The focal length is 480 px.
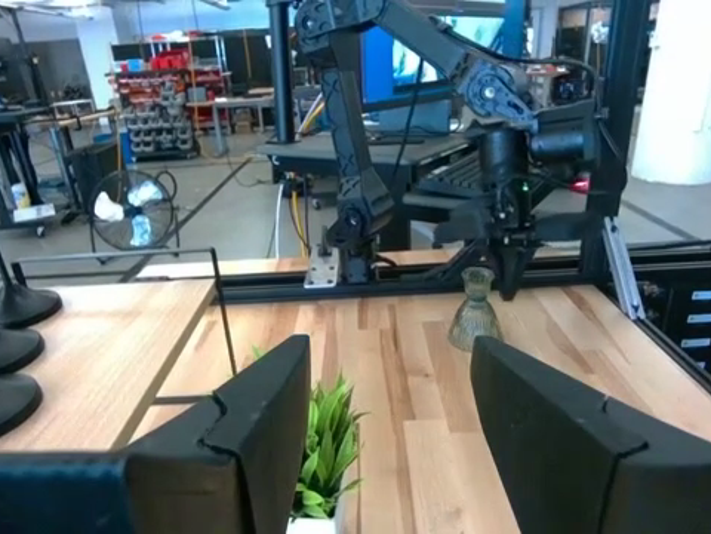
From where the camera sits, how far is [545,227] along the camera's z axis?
1.837 ft

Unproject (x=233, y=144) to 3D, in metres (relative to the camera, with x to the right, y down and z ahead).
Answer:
(-1.389, -1.384, 5.431)

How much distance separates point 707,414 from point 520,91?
1.231 feet

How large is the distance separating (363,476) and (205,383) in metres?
0.229

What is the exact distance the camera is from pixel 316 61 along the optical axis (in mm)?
630

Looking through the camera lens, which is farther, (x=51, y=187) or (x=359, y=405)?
(x=51, y=187)

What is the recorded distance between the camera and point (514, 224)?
55.1 cm

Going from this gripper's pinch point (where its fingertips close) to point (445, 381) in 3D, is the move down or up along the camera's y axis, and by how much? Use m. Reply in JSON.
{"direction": "down", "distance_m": 0.106}

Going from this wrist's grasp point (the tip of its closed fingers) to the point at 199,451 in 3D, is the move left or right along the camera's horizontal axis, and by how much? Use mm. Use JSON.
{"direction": "left", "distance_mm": 28}

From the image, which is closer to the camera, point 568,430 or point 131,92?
point 568,430

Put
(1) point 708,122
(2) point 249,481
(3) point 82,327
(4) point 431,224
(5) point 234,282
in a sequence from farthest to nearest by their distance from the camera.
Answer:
(1) point 708,122 > (4) point 431,224 > (5) point 234,282 > (3) point 82,327 > (2) point 249,481

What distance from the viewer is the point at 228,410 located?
2.72 inches

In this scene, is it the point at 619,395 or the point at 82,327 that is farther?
the point at 619,395

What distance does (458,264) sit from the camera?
28.39 inches

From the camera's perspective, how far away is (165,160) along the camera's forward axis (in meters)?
4.928

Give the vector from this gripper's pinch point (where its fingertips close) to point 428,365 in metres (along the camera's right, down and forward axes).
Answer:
(0.076, 0.094, 0.446)

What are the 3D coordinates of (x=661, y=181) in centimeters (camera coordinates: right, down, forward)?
(237.0, -66.0, 372.5)

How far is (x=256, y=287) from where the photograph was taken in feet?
2.439

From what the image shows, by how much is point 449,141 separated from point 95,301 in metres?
0.918

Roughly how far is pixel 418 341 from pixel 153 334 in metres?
0.332

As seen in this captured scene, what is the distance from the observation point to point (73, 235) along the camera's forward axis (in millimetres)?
3549

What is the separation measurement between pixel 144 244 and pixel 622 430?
3.458 meters

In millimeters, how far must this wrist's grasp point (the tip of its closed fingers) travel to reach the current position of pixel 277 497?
43

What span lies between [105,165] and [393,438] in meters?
3.943

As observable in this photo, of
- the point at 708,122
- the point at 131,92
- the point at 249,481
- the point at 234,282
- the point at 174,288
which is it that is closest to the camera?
the point at 249,481

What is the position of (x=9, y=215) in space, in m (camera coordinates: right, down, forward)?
(-2.584, -0.381, 3.518)

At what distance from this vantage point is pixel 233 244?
3.245 m
